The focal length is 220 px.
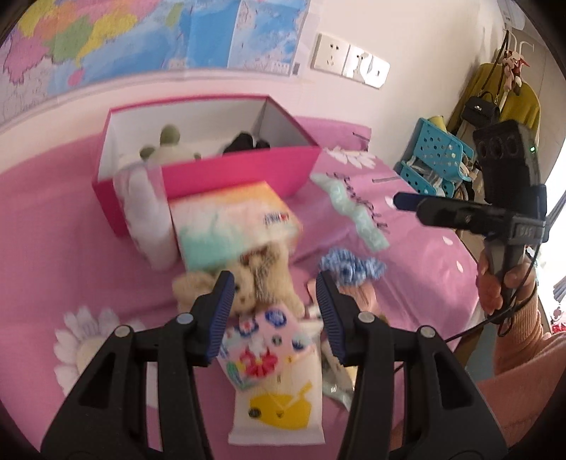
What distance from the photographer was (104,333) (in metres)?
0.142

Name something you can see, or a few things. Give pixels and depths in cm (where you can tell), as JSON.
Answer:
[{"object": "yellow garment", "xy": [524, 103]}, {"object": "pink box", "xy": [226, 173], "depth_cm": 23.2}, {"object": "beige plush toy", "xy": [258, 278], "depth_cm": 19.2}, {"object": "tissue pack", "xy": [234, 226], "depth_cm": 20.0}, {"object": "pink flowered bedsheet", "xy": [53, 226]}]

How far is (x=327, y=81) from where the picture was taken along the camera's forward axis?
40.8cm

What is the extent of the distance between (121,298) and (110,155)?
0.192m

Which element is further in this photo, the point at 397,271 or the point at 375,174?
the point at 375,174

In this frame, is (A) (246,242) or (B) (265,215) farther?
(B) (265,215)

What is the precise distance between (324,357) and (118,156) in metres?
0.409

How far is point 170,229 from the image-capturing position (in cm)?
18.7

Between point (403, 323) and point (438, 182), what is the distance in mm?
715

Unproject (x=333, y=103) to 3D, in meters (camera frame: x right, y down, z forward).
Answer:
(0.143, -0.292, 0.461)

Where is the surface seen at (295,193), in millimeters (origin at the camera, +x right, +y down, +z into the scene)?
(34, -47, 343)

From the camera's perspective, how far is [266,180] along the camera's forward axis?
0.902 ft

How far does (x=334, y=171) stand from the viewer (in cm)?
42.5

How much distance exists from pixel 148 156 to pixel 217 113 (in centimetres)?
16.1

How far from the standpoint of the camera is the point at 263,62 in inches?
12.77

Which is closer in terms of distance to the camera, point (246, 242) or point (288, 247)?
point (246, 242)

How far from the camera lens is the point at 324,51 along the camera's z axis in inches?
13.37

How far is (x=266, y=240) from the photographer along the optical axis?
8.06 inches
